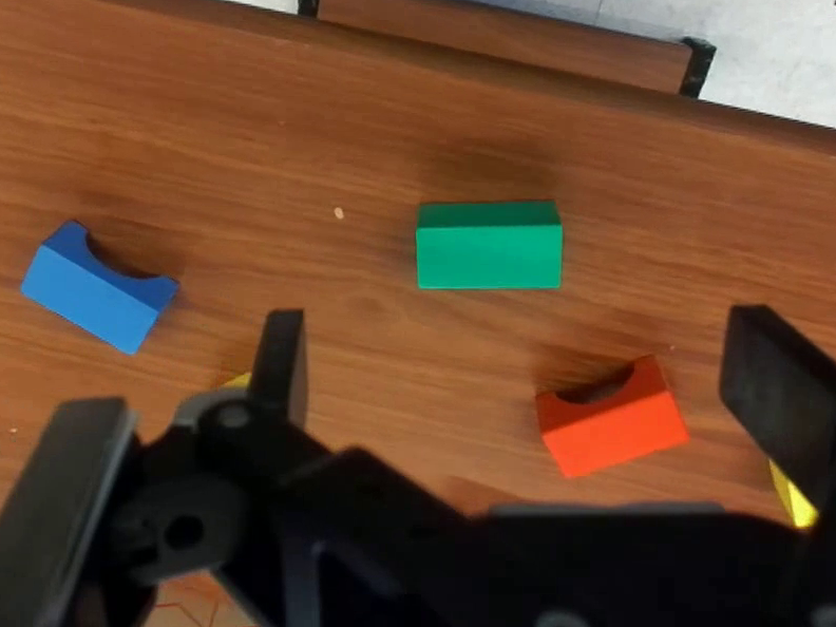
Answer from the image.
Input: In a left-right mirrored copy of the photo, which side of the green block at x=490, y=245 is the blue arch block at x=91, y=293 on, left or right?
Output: right
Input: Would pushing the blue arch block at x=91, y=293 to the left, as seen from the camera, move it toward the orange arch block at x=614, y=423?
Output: no
